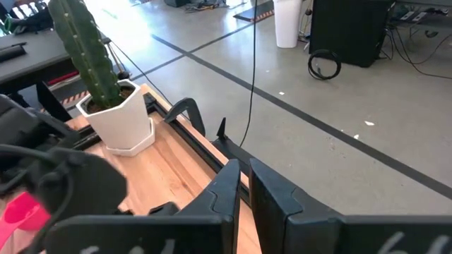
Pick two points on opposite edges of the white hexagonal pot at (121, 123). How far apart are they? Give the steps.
Physical span: about 12.3 cm
Edges: (98, 133), (144, 103)
Span in the image = sqrt((144 - 98)^2 + (133 - 103)^2) = 55 px
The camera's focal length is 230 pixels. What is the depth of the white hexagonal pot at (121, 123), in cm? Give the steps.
Distance = focal length * physical span / span in the image = 230 * 12.3 / 55 = 51.4 cm
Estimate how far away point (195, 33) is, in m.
3.530
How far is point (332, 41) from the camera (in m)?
2.167
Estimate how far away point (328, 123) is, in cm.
171.3
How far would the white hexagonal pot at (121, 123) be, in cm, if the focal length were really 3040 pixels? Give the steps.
Distance = focal length * physical span / span in the image = 3040 * 12.3 / 55 = 679.9 cm
